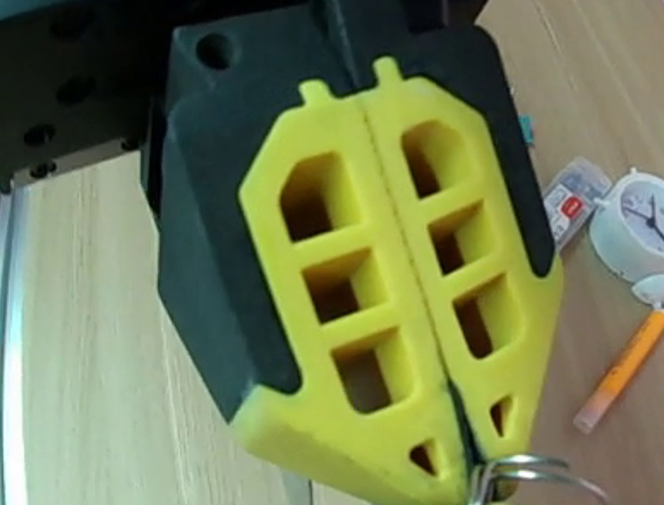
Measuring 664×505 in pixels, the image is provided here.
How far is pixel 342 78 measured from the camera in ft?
0.311

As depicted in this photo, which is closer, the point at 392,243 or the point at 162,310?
the point at 392,243

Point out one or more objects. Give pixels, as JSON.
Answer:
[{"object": "keyring", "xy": [537, 471]}]

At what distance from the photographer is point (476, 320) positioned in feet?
0.328

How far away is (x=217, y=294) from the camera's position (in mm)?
89

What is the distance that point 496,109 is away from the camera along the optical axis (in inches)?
3.97

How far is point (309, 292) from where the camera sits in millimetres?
91

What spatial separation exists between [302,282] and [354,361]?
0.014 m

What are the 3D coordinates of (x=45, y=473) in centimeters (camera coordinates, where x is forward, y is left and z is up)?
(39.5, 17.9, -13.5)

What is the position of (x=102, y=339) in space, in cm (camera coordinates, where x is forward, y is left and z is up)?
(44.9, 15.1, -5.8)

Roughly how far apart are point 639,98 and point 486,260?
2.246 ft

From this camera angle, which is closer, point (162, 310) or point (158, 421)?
point (158, 421)

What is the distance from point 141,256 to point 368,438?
42.0 centimetres

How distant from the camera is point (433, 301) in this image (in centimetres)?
9.3

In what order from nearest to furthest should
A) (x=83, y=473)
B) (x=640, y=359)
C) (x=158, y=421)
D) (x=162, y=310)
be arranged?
(x=83, y=473) < (x=158, y=421) < (x=162, y=310) < (x=640, y=359)

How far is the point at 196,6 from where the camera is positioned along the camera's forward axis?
99 mm

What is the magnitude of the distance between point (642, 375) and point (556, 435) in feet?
0.321

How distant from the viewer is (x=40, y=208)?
485 mm
